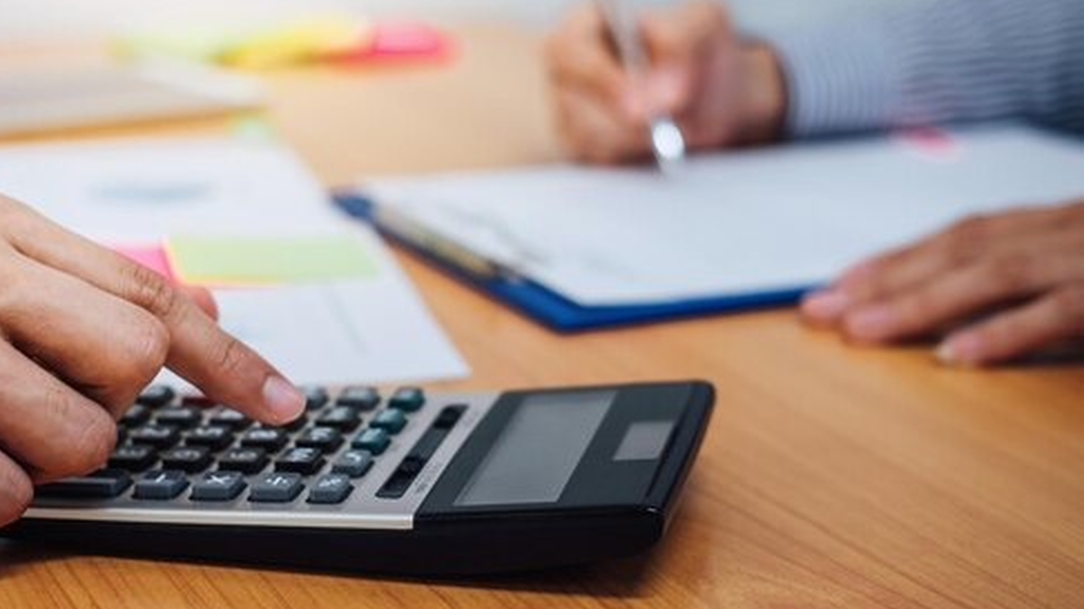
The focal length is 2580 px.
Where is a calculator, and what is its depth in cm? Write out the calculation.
Pixel: (389, 482)
Opposite edges: (7, 529), (690, 462)
Size in pixels = sqrt((690 - 7)^2 + (529 - 462)^2) = 686 px
True size: about 19.2 cm
Depth = focal length * true size / size in pixels = 2580 * 19.2 / 686 = 72.2 cm
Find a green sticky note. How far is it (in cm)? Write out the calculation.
Pixel: (268, 259)
Opposite edges: (168, 255), (375, 259)
Size in pixels = sqrt((375 - 168)^2 + (259 - 255)^2) = 207 px
True size: about 7.4 cm
Depth = focal length * true size / size in pixels = 2580 * 7.4 / 207 = 92.2 cm
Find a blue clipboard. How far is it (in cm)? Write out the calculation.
Pixel: (547, 297)
Opposite edges: (333, 199), (792, 302)
Size in pixels = sqrt((792 - 333)^2 + (302 - 199)^2) = 470 px
True size: about 16.4 cm
Depth = focal length * true size / size in pixels = 2580 * 16.4 / 470 = 90.0 cm
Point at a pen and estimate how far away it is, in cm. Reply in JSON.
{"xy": [625, 39], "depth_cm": 112.0}
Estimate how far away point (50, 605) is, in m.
0.695
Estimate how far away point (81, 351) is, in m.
0.720
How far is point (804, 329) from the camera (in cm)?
88.8
